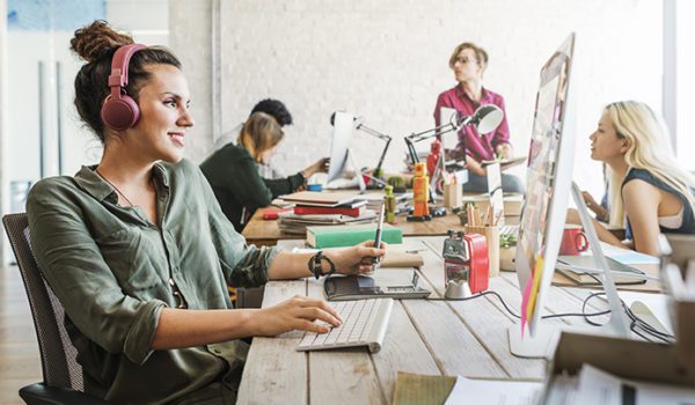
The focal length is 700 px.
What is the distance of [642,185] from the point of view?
2.74 metres

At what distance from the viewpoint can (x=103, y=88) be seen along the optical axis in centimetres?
146

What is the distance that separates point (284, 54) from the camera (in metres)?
6.33

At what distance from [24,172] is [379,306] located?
5403 millimetres

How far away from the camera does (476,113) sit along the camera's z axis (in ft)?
10.0

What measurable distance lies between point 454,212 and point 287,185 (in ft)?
4.94

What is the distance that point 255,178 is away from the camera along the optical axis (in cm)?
360

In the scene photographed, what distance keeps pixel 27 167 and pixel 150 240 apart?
5.10 m

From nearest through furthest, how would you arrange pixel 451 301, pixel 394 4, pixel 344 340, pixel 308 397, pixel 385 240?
pixel 308 397 → pixel 344 340 → pixel 451 301 → pixel 385 240 → pixel 394 4

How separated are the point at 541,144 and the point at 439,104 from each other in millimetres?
4524

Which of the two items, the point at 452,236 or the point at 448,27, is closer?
the point at 452,236

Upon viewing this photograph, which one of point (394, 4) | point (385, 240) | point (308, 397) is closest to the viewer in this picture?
point (308, 397)

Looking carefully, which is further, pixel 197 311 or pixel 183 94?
pixel 183 94

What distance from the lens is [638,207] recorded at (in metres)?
2.71

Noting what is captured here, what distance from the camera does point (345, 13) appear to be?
250 inches

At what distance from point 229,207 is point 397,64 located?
3.10m

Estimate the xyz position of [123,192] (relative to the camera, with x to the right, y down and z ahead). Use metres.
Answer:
(-0.47, -0.02, 1.46)

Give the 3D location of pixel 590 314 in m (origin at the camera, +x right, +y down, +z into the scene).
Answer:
(0.46, 0.21, 1.32)

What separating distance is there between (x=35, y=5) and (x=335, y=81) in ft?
8.64

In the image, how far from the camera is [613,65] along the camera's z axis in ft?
21.3

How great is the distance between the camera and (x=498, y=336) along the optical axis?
1.20 m

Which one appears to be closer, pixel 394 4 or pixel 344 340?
pixel 344 340

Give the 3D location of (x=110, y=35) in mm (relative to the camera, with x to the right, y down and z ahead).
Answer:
(-499, -353, 1475)
